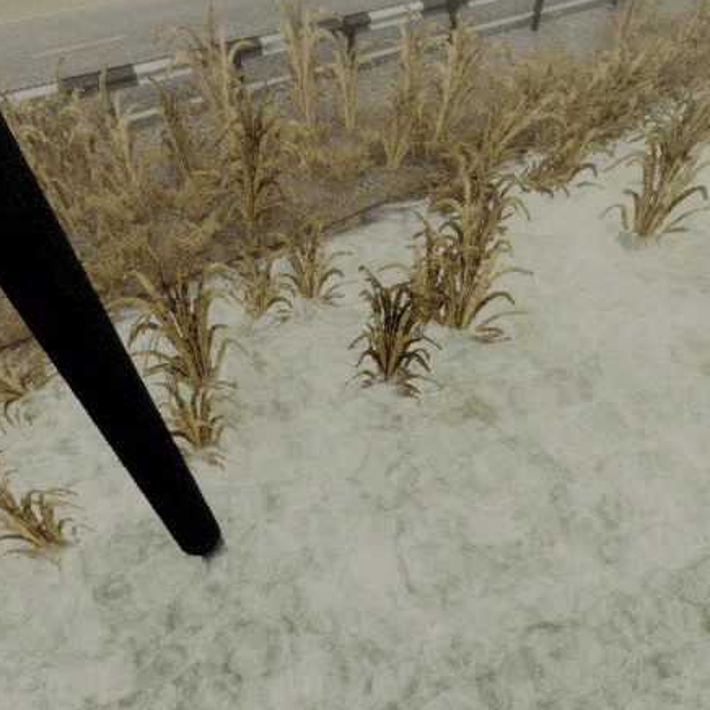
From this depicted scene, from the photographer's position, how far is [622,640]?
3849 millimetres

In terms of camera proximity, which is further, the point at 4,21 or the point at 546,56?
the point at 4,21

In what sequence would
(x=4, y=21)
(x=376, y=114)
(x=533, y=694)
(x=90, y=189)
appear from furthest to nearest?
(x=4, y=21) → (x=376, y=114) → (x=90, y=189) → (x=533, y=694)

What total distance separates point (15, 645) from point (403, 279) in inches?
190

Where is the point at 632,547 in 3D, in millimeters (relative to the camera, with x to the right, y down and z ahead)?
(2093, 1431, 4244)

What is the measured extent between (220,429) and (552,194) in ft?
15.8

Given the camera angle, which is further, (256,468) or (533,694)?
(256,468)

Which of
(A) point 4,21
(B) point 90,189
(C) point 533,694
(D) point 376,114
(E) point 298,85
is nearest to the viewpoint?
(C) point 533,694

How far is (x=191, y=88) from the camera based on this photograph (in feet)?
19.4

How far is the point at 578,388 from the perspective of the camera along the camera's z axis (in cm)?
521

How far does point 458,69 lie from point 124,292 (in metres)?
4.62

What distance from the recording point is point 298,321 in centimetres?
574

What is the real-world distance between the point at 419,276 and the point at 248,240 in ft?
8.10

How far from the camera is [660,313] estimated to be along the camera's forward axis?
5875mm

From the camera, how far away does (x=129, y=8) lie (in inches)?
438

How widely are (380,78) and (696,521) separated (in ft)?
24.8

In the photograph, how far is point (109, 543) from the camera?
13.8 ft

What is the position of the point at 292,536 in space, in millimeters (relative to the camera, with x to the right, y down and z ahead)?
(-505, 1401, 4269)

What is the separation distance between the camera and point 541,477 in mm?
4606

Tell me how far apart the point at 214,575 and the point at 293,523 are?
694 millimetres

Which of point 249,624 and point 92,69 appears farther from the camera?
point 92,69

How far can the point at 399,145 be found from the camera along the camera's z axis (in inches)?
249

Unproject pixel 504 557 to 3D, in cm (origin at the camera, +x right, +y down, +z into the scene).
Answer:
(111, 150, 419)
